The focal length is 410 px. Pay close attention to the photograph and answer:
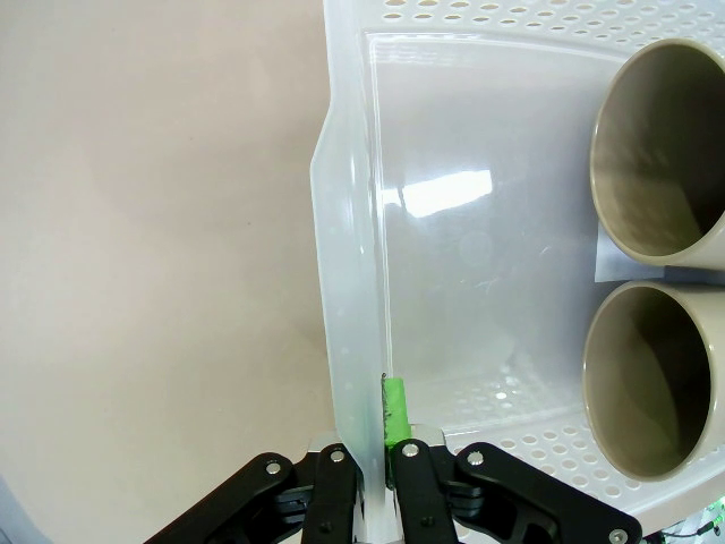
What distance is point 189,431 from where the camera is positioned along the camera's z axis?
236mm

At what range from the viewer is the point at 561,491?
80 mm

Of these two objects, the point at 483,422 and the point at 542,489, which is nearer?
the point at 542,489

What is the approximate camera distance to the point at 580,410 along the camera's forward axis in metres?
0.20

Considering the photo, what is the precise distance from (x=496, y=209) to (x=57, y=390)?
12.47 inches

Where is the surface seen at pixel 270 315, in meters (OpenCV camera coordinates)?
(-0.048, 0.020, 0.210)

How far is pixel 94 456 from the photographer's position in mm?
257

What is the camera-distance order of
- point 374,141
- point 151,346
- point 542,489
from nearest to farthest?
1. point 542,489
2. point 374,141
3. point 151,346

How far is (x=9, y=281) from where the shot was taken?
0.22 metres

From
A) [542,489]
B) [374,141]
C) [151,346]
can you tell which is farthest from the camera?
[151,346]

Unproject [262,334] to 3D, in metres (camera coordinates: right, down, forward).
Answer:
(-0.053, 0.030, 0.214)

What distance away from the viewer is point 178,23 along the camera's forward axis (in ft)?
0.55

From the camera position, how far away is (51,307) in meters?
0.22

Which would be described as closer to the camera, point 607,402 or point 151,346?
point 607,402

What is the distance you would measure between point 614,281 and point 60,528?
0.56 metres

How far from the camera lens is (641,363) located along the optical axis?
0.557 feet

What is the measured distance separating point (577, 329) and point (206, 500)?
0.18 m

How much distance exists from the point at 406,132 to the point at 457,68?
37 mm

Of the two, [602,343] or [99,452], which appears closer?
[602,343]

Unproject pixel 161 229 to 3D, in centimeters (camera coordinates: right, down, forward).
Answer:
(-10.7, -2.6, 20.1)

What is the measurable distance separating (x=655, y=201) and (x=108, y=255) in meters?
0.29

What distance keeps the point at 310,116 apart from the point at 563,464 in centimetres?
21.3

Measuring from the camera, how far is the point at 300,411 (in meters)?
0.23
